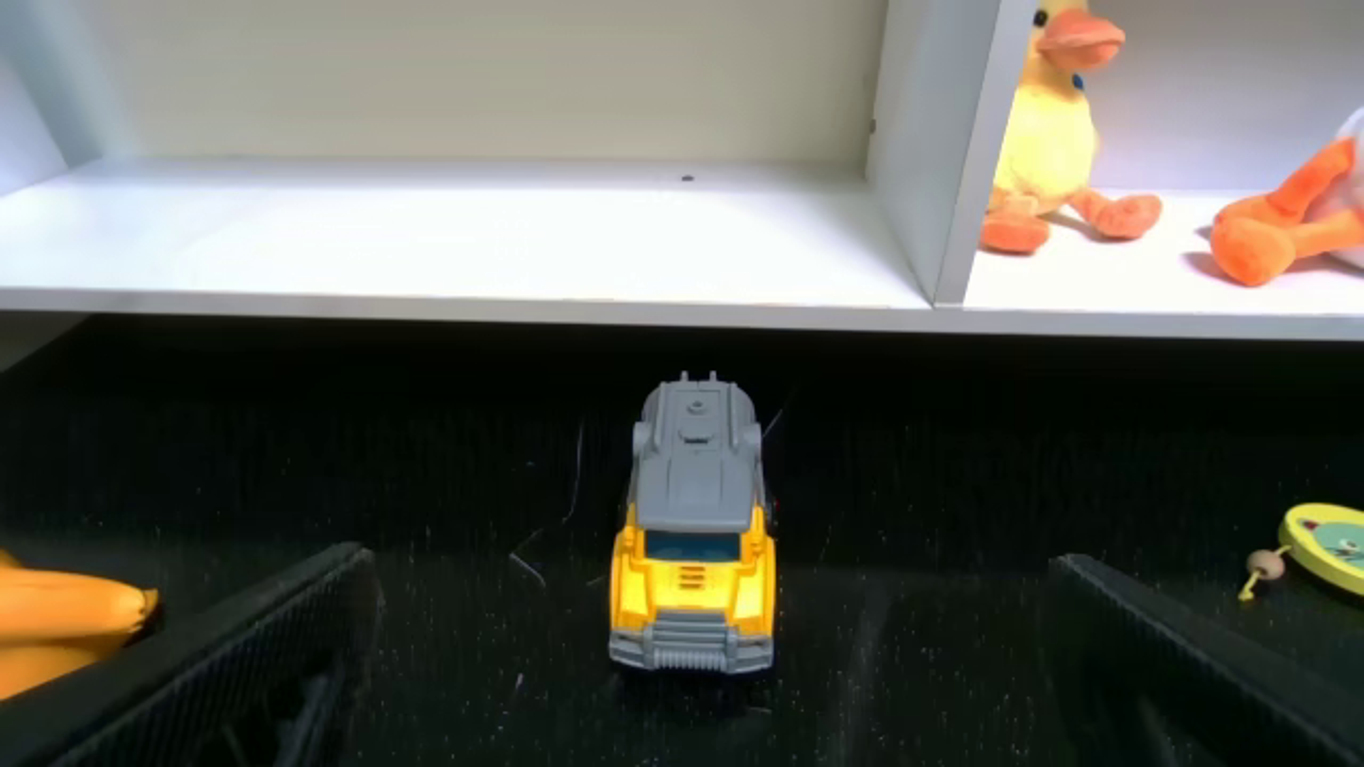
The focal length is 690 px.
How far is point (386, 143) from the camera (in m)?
0.468
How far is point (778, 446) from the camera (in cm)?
36.5
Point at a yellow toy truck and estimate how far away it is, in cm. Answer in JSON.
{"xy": [693, 557], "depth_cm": 23.3}
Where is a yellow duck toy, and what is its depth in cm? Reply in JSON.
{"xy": [1049, 150], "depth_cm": 34.0}
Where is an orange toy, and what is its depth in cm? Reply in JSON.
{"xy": [1301, 222], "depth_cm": 31.4}
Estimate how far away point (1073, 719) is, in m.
0.089
